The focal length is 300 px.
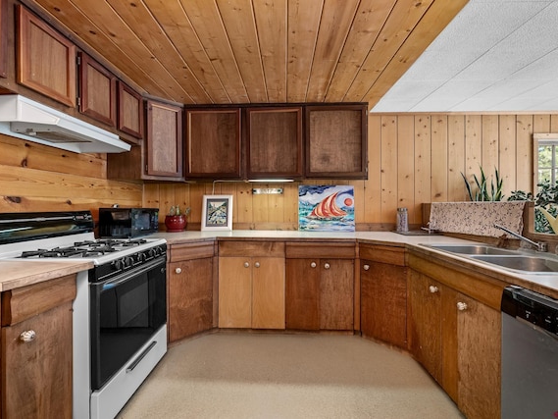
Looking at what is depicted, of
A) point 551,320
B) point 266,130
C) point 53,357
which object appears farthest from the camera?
point 266,130

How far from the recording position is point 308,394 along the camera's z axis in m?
1.80

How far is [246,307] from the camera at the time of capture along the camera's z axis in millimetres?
2626

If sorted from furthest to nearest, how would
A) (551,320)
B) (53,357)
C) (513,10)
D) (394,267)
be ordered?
(394,267) > (513,10) > (53,357) > (551,320)

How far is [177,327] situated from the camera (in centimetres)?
238

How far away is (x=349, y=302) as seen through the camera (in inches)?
101

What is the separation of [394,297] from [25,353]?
2222 mm

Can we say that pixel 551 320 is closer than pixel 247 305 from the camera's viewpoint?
Yes

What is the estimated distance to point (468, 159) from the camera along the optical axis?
320 cm

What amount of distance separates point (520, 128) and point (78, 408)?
437 cm

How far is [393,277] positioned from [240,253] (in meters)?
1.28

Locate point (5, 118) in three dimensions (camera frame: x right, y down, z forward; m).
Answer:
(-1.28, -0.43, 1.37)

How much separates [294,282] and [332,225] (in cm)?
84

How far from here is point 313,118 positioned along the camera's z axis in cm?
282

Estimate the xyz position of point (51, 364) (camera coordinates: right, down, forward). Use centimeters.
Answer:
(-93, 63, 119)

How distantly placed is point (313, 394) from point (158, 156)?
88.3 inches

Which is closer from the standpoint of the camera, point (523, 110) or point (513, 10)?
point (513, 10)

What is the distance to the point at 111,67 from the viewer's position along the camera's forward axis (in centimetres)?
206

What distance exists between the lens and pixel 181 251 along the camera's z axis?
95.2 inches

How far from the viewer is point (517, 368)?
113 centimetres

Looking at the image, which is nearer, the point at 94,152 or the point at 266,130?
the point at 94,152

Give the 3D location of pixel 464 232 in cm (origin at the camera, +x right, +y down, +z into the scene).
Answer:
(154, 19, 247)

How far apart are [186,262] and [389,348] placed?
5.84 feet
